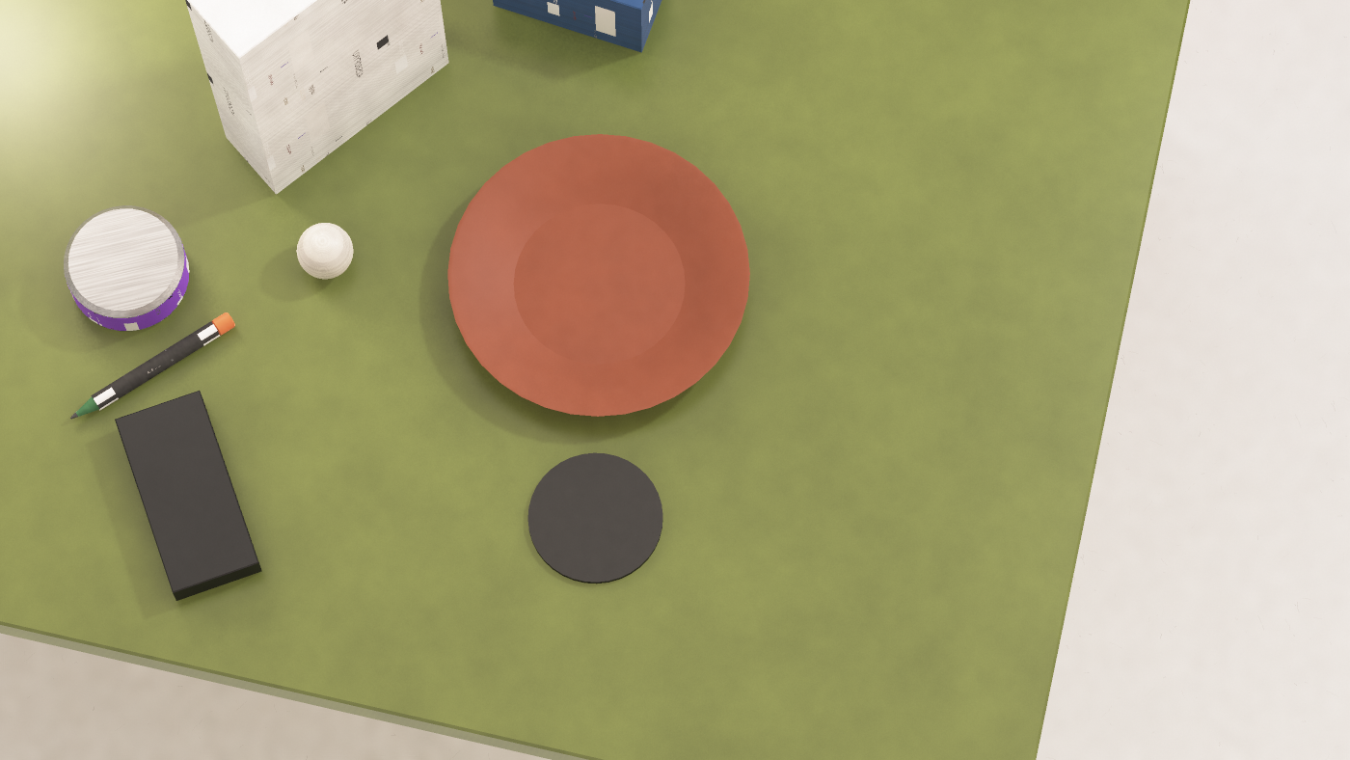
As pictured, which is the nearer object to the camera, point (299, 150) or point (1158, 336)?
point (299, 150)

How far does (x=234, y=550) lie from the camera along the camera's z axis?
2.414 m

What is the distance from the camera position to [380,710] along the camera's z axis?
240.1 centimetres

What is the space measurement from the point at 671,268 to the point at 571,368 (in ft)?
0.342

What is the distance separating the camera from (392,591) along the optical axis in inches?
95.57

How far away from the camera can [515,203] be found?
2509 millimetres

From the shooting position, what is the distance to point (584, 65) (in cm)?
255.9

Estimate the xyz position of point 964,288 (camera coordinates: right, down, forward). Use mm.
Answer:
(206, -65, 2502)

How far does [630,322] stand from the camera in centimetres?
248.9

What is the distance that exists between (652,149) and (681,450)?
0.221 meters

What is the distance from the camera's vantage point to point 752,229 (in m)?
2.517

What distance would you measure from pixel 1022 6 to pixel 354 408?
0.572 m

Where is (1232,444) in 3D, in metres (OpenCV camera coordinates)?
(0.528, 0.061, 3.333)

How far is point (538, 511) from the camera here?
2.443 metres

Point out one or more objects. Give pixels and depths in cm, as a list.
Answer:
- marker (157, 365): 246.9 cm
- ball (325, 251): 247.0 cm

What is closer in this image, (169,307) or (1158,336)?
(169,307)

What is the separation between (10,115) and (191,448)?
0.300 meters
